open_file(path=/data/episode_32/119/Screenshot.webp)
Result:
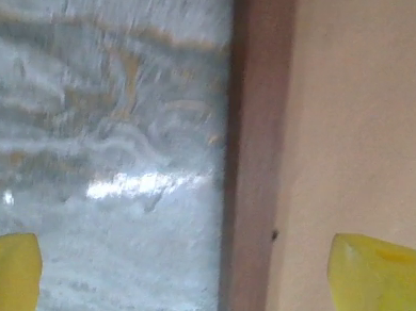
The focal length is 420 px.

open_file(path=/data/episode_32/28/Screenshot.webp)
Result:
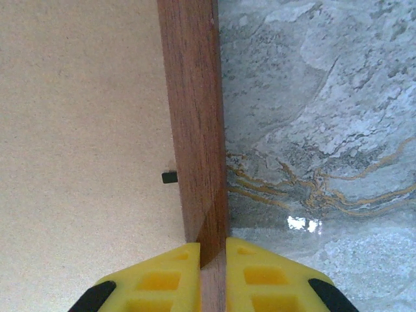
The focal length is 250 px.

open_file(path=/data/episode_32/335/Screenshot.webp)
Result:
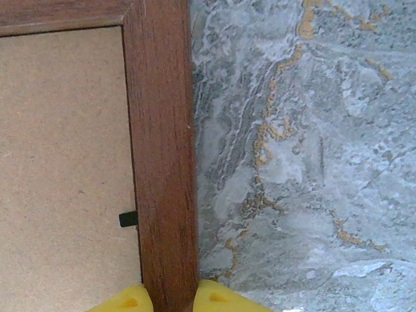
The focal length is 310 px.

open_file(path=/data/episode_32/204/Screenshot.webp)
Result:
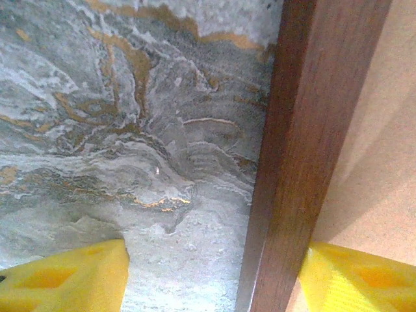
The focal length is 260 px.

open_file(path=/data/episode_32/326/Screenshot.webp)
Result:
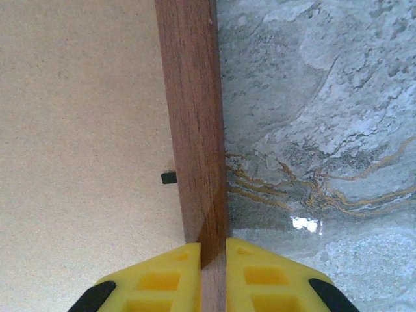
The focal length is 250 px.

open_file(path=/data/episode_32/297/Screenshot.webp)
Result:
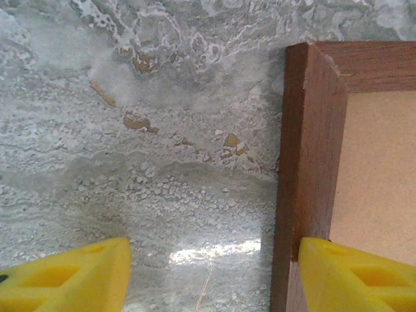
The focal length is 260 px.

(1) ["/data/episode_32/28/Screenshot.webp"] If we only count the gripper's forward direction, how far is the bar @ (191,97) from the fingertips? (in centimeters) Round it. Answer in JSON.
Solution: {"answer_cm": 1}
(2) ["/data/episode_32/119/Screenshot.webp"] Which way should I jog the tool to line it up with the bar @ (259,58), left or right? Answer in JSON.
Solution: {"answer": "right"}
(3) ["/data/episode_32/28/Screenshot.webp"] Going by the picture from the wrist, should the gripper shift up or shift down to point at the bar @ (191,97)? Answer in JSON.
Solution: {"answer": "up"}
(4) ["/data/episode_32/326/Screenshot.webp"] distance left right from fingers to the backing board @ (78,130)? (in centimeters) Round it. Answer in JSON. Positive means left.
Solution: {"left_cm": 5}
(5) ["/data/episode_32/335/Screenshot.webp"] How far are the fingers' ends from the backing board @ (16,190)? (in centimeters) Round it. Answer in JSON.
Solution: {"answer_cm": 6}
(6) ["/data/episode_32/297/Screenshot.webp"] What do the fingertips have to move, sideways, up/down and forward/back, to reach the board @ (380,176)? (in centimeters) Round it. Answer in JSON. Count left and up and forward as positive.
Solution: {"left_cm": -7, "up_cm": 2, "forward_cm": 2}
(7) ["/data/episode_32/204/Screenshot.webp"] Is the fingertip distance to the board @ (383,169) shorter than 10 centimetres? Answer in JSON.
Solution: {"answer": true}
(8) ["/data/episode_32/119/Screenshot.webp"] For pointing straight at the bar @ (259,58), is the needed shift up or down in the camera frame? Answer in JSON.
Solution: {"answer": "up"}
